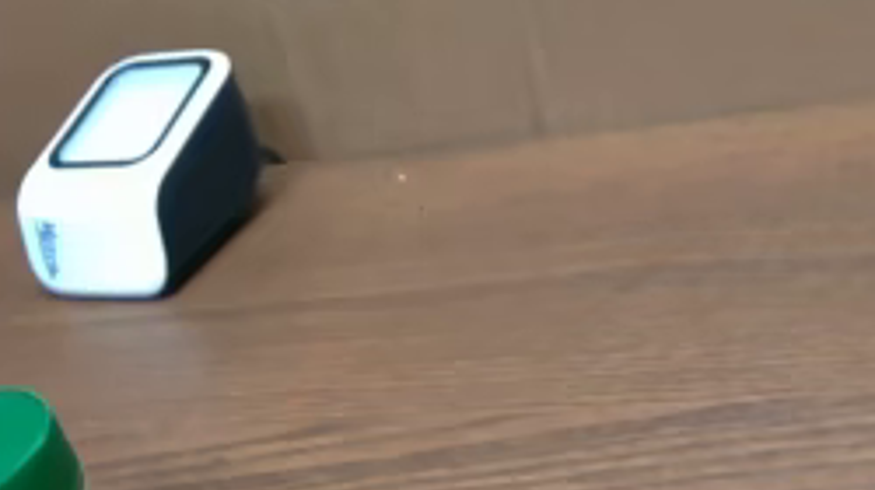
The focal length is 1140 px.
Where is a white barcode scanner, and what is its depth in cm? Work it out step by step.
Location: (134, 197)
Edges: (40, 281), (235, 86)
Size in pixels = sqrt((235 - 40)^2 + (281 - 86)^2) = 276 px
True size ≈ 14.1 cm
Distance from the camera = focal length * true size / size in pixels = 1140 * 14.1 / 276 = 58.2 cm
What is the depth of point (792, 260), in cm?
48.4
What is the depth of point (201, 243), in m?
0.591
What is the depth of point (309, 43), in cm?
67.0
